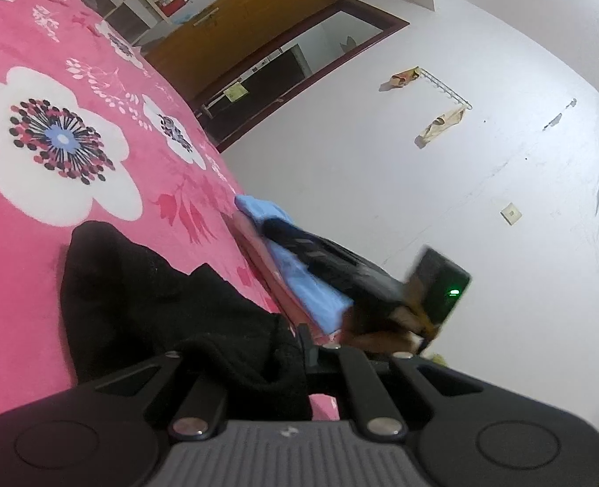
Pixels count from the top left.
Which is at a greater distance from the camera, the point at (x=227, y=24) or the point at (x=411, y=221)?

point at (x=227, y=24)

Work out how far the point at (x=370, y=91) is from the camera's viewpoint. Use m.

1.82

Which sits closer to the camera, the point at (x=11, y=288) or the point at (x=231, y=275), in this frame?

point at (x=11, y=288)

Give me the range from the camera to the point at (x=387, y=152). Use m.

1.66

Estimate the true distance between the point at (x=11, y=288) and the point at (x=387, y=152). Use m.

1.74

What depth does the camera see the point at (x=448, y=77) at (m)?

1.66

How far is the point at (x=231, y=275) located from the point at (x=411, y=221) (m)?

1.25

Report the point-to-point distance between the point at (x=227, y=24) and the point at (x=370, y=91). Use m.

1.11

